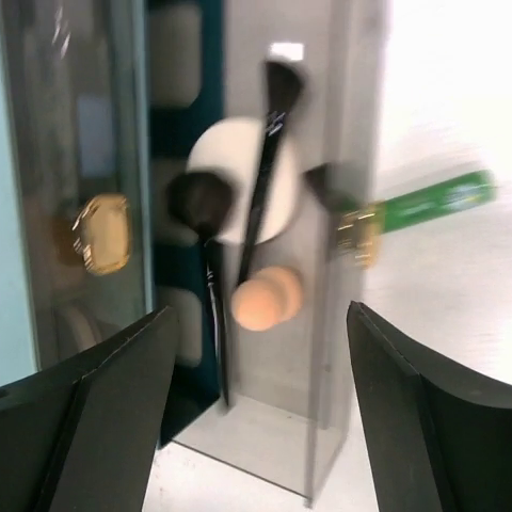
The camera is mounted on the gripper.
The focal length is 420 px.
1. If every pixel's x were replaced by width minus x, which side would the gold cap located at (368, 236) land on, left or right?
Left
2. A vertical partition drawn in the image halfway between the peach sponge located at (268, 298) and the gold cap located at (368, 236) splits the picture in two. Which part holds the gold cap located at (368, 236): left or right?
Right
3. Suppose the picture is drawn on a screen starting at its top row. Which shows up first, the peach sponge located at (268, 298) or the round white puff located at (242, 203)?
The round white puff
